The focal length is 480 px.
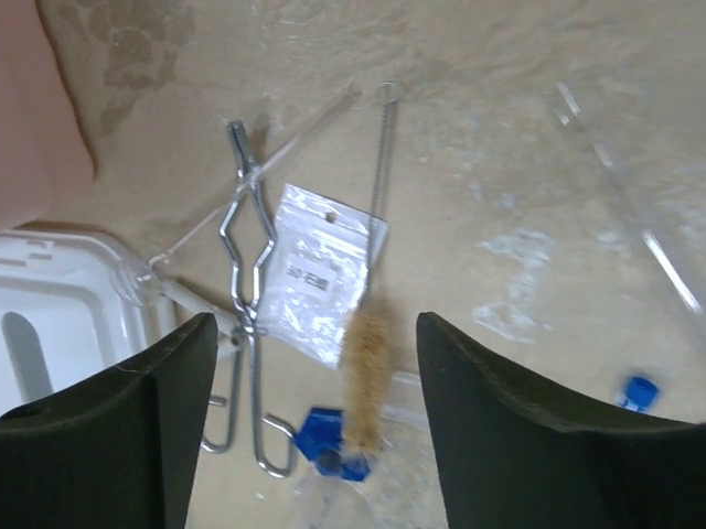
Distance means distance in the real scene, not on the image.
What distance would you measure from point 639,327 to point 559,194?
0.241ft

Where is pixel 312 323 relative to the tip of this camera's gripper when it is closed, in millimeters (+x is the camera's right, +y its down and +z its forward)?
(-12, 16, 125)

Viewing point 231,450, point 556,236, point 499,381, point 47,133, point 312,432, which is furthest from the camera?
point 231,450

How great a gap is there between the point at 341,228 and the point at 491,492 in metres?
0.177

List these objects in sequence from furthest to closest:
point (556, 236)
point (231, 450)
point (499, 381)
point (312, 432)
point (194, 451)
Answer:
point (231, 450)
point (312, 432)
point (556, 236)
point (194, 451)
point (499, 381)

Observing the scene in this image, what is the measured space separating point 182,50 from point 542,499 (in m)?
0.254

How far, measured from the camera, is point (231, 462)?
339 millimetres

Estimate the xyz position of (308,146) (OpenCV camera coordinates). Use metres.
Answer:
(-0.023, -0.060, 0.242)

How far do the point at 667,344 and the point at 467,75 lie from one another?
0.502ft

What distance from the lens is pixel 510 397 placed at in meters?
0.084

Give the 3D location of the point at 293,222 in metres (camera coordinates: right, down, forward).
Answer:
(-0.032, -0.023, 0.257)

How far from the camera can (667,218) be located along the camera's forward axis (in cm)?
21.0

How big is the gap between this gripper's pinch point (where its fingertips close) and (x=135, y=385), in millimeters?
70

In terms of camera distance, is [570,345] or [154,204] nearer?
[570,345]

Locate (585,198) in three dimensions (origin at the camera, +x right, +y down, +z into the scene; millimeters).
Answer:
(101, -29, 216)

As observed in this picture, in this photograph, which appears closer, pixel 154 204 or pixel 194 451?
pixel 194 451

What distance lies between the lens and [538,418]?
0.230ft

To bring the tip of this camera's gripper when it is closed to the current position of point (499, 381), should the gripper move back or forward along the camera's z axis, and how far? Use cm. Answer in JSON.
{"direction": "back", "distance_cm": 5.7}

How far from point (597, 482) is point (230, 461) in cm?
32.8

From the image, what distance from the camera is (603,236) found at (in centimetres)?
21.9

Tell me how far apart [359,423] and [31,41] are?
27.6 centimetres

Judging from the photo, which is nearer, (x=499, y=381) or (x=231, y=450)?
(x=499, y=381)

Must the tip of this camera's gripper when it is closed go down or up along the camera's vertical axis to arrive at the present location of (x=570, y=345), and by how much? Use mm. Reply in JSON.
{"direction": "down", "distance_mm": 22}

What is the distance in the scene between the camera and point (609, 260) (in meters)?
0.222

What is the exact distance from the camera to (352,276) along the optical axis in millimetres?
256

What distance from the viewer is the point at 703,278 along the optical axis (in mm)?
214

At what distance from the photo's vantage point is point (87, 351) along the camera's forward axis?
32.1cm
